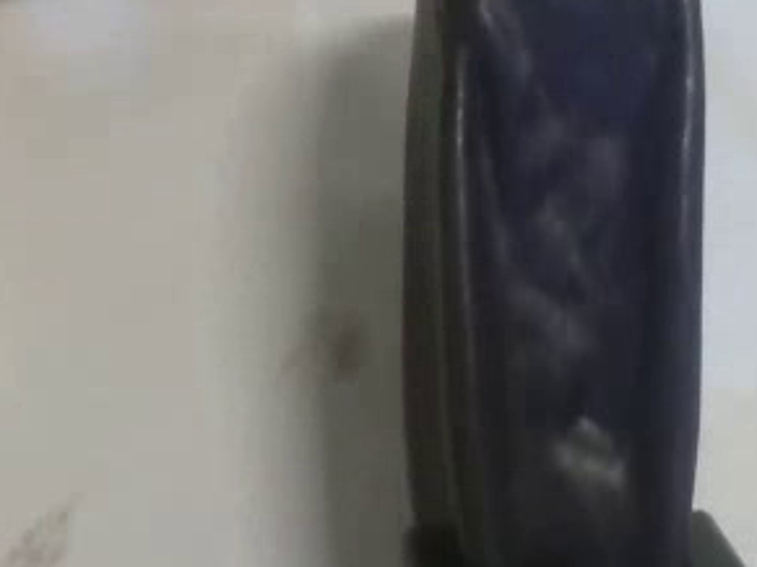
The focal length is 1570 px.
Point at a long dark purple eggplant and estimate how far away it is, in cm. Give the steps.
Position in the image: (555, 97)
Edge pixels: (407, 326), (698, 326)
Size in the image = 698 - 407 = 291 px
Physical size ≈ 3.2 cm
Distance = focal length · physical size / size in the image = 1570 · 3.2 / 291 = 17.3 cm
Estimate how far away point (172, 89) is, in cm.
24.6
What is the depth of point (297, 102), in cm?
24.7
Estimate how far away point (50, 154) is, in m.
0.24
